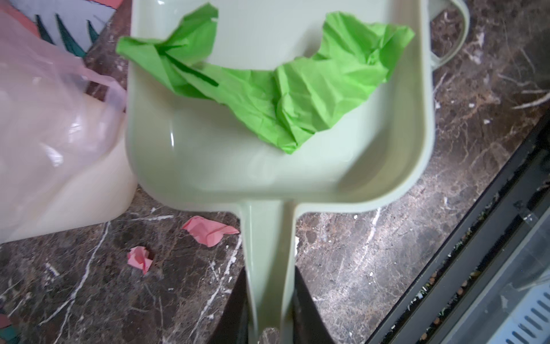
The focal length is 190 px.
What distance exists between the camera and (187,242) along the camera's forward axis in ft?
1.05

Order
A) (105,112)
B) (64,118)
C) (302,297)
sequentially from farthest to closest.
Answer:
1. (105,112)
2. (64,118)
3. (302,297)

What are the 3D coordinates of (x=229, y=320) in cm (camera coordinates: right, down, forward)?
(-1.4, 4.9, 6.6)

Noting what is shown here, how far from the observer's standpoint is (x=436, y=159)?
0.860 feet

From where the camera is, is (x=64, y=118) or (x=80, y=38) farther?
(x=80, y=38)

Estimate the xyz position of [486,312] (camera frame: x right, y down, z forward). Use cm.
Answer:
(25.7, 16.3, 22.9)

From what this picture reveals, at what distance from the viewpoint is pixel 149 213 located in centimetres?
34.2

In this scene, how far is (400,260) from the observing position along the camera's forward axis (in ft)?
0.84

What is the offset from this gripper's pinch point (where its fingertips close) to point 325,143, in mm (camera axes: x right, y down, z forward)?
(28, -61, 1)

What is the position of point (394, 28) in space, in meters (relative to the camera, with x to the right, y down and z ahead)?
(0.055, -0.057, 0.085)

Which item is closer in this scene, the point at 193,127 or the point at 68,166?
the point at 193,127

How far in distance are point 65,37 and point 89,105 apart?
331mm

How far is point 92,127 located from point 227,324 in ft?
0.93

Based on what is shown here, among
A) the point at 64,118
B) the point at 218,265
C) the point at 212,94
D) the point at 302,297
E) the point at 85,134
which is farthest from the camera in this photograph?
the point at 218,265

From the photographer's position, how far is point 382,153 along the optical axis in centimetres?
8.8

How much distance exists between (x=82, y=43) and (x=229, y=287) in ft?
1.90

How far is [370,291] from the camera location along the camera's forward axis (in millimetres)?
260

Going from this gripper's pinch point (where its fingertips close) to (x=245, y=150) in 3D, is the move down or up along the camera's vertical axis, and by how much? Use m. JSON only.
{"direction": "up", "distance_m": 0.058}

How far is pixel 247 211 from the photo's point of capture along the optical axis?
0.08m

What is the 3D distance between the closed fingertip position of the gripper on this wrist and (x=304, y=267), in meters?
0.21

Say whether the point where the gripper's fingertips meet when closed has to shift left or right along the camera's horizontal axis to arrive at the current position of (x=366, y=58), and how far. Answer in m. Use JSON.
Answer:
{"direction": "right", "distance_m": 0.047}

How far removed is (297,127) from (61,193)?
285 millimetres

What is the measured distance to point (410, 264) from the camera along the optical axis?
25.4cm

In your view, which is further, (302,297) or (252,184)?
(252,184)

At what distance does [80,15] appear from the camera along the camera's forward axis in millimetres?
406

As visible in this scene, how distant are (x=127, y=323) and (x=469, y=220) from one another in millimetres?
534
